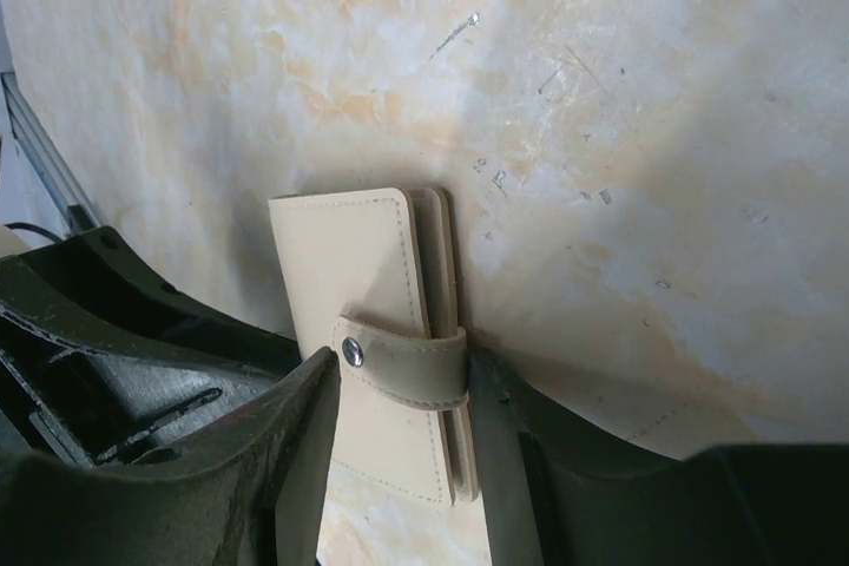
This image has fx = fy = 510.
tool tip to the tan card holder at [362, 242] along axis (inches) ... 1.1
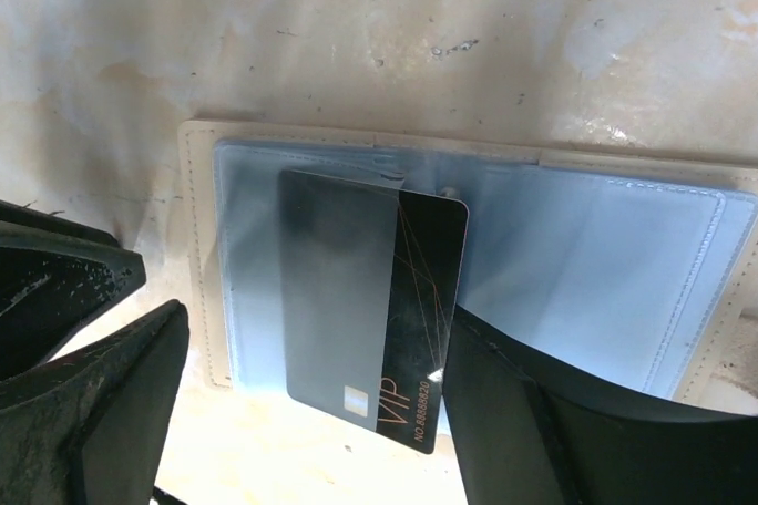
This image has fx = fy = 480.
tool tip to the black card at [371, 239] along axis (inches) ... 0.2
